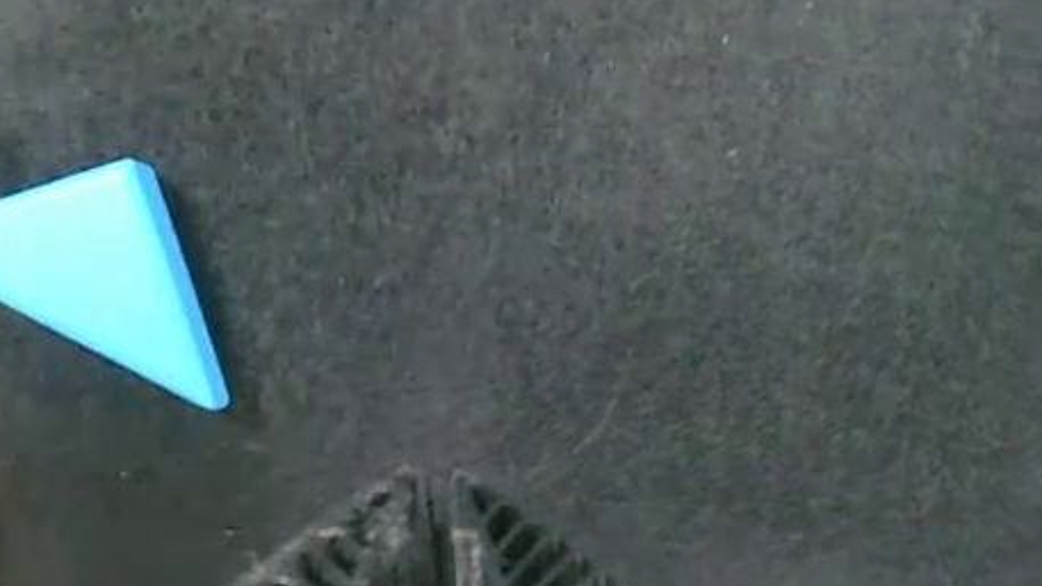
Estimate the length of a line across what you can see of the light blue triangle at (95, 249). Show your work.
Physical span ≈ 2.5 cm
Endpoints: (53, 332), (141, 162)
Apparent span = √((141 − 53)² + (332 − 162)²) = 191 px
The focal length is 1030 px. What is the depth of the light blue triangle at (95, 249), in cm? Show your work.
Distance from the camera = focal length × physical span / apparent span = 1030 × 2.5 / 191 = 13.5 cm
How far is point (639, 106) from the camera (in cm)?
14.0
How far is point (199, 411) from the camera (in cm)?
14.5
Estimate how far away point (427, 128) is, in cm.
14.1
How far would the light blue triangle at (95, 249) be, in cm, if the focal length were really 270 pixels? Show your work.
Distance from the camera = focal length × physical span / apparent span = 270 × 2.5 / 191 = 3.5 cm
